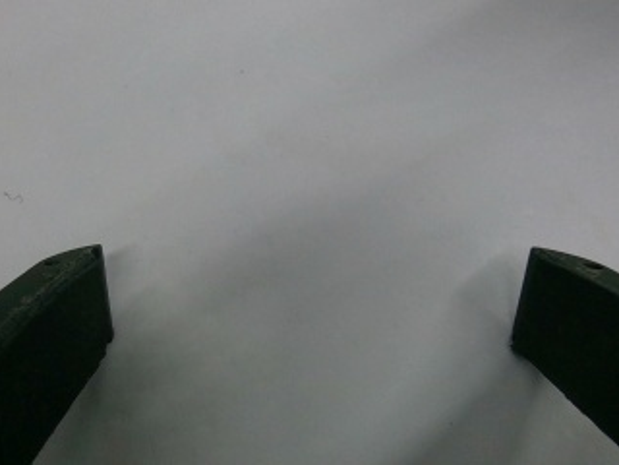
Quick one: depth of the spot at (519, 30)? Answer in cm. ~15.0 cm
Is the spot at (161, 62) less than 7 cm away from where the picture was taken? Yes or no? no
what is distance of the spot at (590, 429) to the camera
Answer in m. ~0.086 m
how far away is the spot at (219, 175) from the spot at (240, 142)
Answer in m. ~0.013 m
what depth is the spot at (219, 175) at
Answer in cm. ~11.7 cm
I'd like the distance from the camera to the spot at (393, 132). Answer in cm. ~12.7 cm
